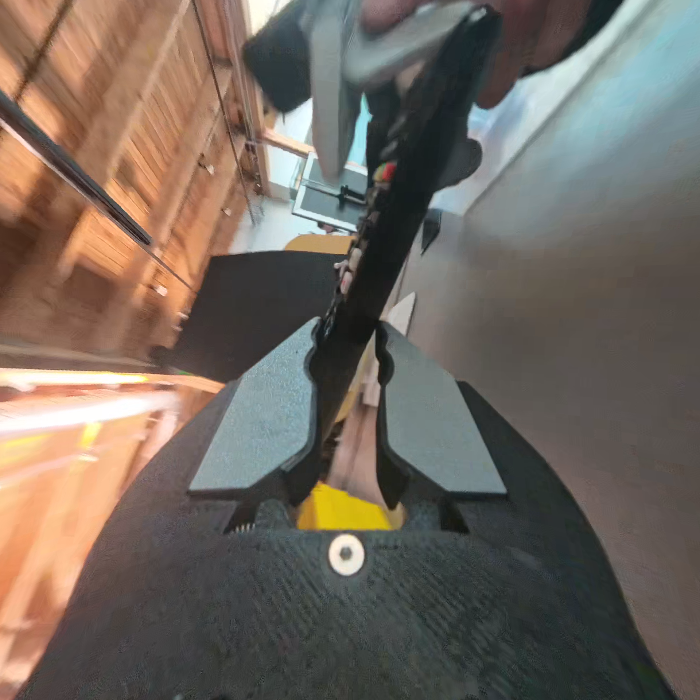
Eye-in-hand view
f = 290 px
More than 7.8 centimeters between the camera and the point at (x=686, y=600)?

Yes.

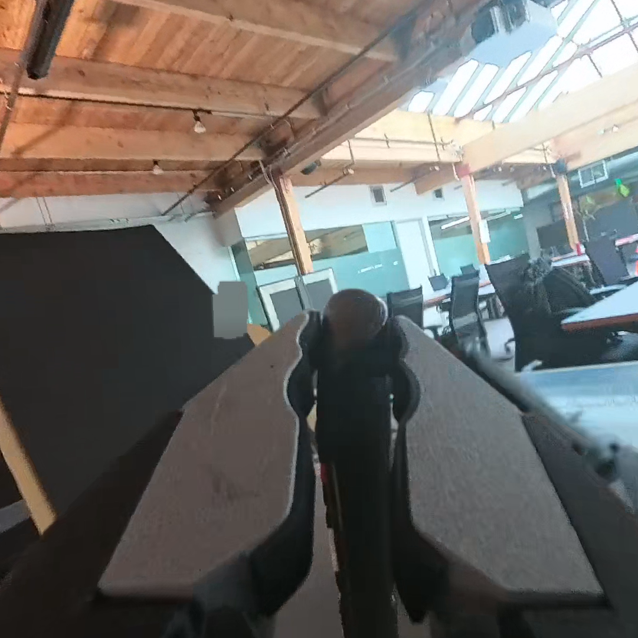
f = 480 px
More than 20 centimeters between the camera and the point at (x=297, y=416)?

No.

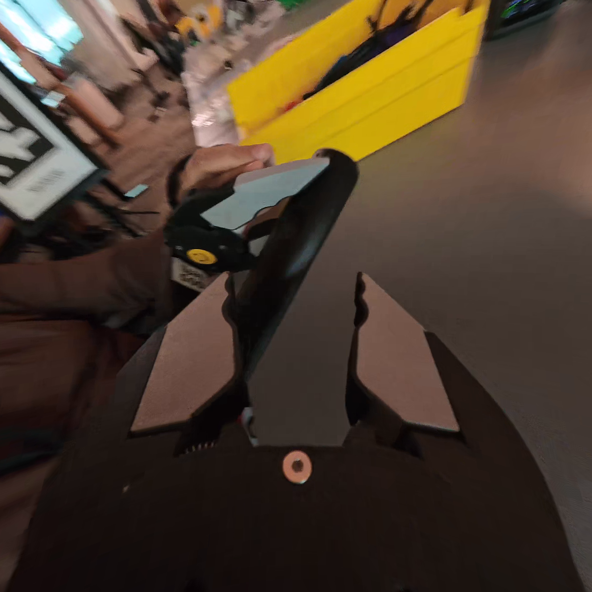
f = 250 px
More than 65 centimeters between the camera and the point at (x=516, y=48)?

No.

